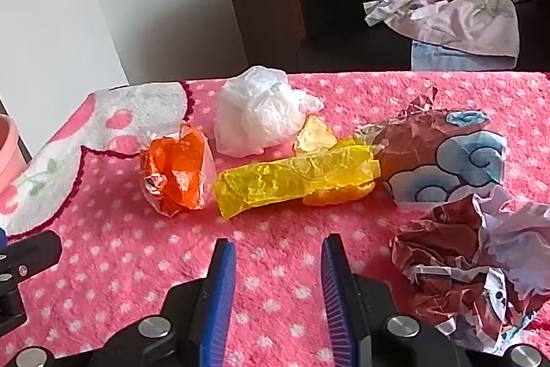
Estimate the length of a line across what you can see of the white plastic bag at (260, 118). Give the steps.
True span ≈ 5.8 cm
Edges: (223, 84), (287, 142)
Apparent span = √((287 - 223)² + (142 - 84)²) = 86 px
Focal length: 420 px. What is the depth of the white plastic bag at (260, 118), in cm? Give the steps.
Distance = focal length · true span / apparent span = 420 · 5.8 / 86 = 28.3 cm
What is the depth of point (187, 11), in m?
1.206
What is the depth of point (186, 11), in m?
1.202
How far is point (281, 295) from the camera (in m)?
0.196
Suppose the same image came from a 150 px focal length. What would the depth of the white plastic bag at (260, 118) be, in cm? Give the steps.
Distance = focal length · true span / apparent span = 150 · 5.8 / 86 = 10.1 cm
